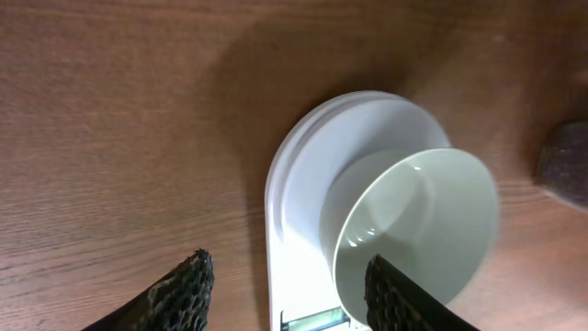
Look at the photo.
**Question:** The scale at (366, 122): nearer than 9.2 centimeters to the end effector's fingertips? Answer yes or no.
**Answer:** no

